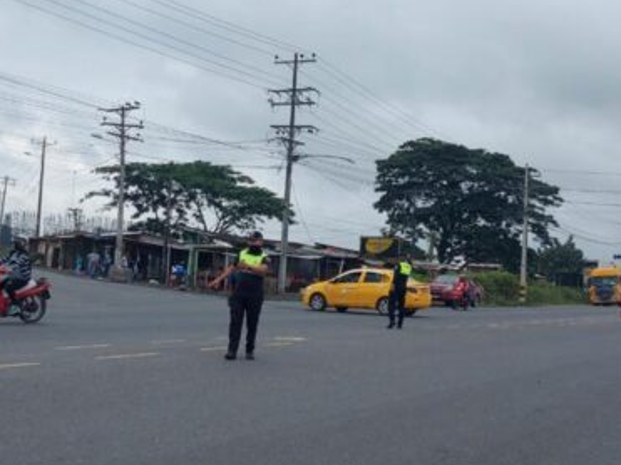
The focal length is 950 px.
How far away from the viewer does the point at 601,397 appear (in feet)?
39.3

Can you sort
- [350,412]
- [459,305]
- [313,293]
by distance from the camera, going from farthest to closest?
[459,305] → [313,293] → [350,412]

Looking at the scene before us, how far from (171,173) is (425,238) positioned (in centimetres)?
1928

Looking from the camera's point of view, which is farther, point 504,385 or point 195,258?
point 195,258

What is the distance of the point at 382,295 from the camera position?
1287 inches

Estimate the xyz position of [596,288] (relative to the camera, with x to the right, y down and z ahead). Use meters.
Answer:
(20.70, 4.09, 69.58)

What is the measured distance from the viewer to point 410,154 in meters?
70.6

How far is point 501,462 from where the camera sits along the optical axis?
7525mm

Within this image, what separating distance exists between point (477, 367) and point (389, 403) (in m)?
4.76

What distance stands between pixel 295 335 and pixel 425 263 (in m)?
48.5

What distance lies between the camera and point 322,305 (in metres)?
34.2

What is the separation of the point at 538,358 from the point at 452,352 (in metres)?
1.46

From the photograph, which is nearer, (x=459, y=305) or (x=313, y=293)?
(x=313, y=293)

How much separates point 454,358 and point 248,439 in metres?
8.56

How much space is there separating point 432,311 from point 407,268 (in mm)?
16252

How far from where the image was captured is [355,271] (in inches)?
1330

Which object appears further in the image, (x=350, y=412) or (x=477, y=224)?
(x=477, y=224)

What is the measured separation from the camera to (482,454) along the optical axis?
778 cm

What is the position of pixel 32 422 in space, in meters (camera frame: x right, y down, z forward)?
(-2.23, 1.53, 7.54)

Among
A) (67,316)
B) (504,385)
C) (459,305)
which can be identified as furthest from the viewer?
(459,305)

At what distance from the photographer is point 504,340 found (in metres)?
20.9

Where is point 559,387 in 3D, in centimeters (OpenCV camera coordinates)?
(328, 204, 1260)

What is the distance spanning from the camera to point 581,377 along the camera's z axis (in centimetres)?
1406
